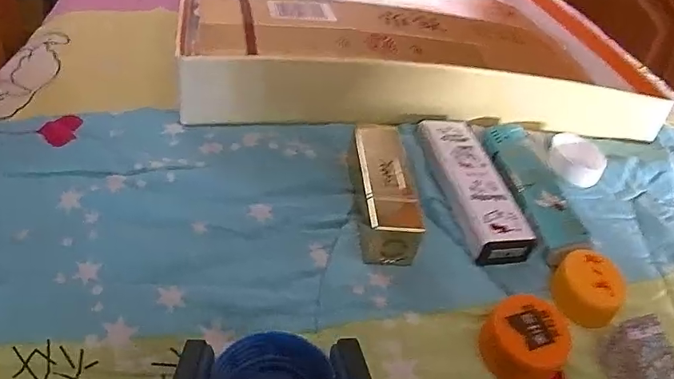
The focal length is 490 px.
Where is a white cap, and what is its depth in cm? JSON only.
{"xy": [580, 158], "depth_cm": 20.8}
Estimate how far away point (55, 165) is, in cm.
18.7
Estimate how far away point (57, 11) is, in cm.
30.5
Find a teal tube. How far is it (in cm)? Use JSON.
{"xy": [540, 189], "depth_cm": 18.9}
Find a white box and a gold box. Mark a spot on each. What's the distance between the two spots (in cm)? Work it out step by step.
White box: at (476, 193), depth ≈ 18.2 cm
Gold box: at (388, 197), depth ≈ 16.8 cm
Offset across the image ≈ 4.0 cm
Depth offset = 18.2 - 16.8 = 1.4 cm
Straight-line distance = √(offset across the image² + depth offset²) = √(4.0² + 1.4²) = 4.2 cm
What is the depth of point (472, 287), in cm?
16.2
